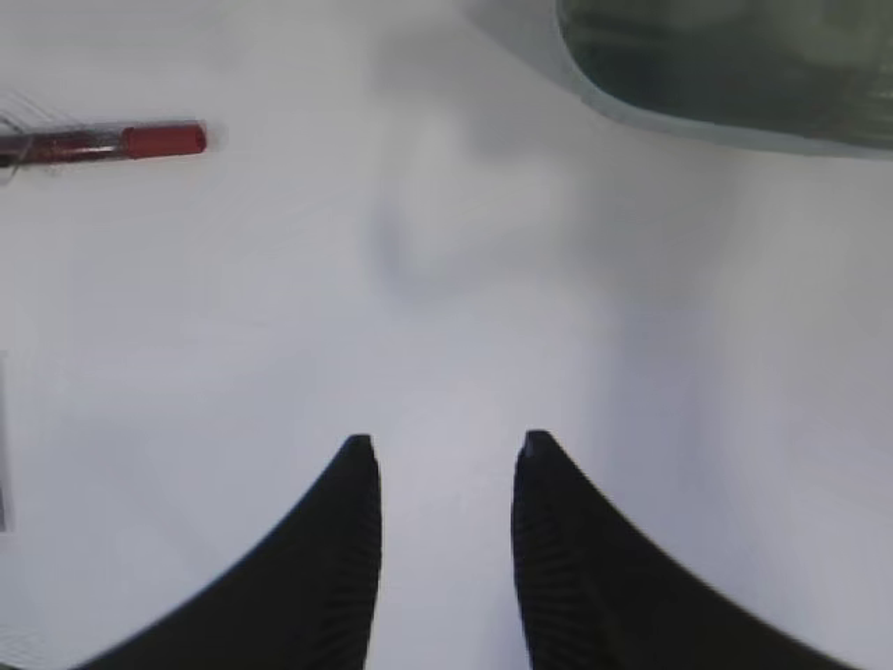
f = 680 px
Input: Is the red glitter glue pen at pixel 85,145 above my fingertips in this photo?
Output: Yes.
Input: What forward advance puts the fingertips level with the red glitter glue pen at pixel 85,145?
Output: 21.1 cm in the pointing direction.
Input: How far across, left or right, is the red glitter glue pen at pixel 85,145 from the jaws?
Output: Approximately 15.3 cm to the left.
